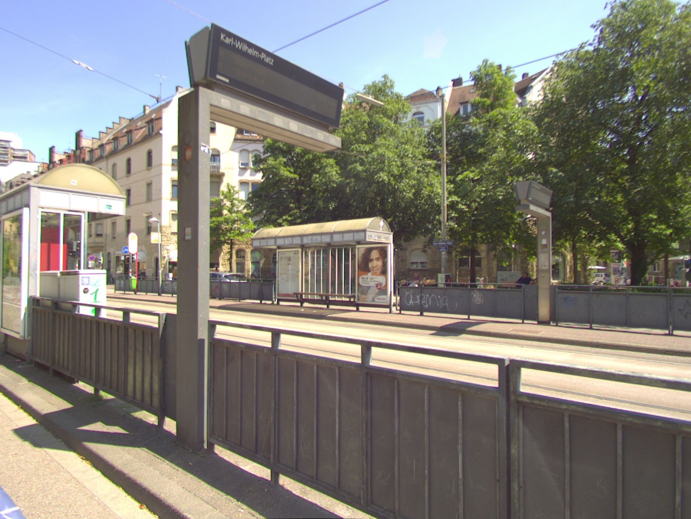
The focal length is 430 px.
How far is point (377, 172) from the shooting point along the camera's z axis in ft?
75.6

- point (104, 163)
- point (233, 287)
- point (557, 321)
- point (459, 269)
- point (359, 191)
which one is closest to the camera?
point (557, 321)

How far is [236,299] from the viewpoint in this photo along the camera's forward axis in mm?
18342

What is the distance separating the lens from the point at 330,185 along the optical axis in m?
25.2

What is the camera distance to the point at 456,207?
2411 centimetres

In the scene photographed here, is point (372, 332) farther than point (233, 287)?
No

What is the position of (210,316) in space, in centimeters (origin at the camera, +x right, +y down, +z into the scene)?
(-454, 186, 1415)

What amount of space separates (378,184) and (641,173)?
12.9 meters

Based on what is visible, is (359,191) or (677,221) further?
(359,191)

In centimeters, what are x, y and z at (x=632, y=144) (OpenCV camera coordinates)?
(1129, -441, 1782)

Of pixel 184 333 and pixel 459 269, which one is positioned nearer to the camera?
pixel 184 333

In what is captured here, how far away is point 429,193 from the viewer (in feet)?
78.2

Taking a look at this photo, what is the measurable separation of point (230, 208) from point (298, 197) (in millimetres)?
17841

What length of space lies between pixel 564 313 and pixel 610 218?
10.0 meters

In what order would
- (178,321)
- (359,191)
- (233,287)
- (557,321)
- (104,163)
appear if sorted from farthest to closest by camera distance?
(104,163), (359,191), (233,287), (178,321), (557,321)

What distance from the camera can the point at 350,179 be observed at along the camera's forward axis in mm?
26375

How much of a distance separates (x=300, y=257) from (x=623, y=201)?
47.8 feet

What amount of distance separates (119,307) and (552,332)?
862 cm

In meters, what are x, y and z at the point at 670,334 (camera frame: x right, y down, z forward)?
(6.61, 1.49, 9.29)

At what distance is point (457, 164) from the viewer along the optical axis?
26908mm

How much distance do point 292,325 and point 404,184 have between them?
13483 mm

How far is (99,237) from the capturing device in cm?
5117

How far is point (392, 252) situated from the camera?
533 inches
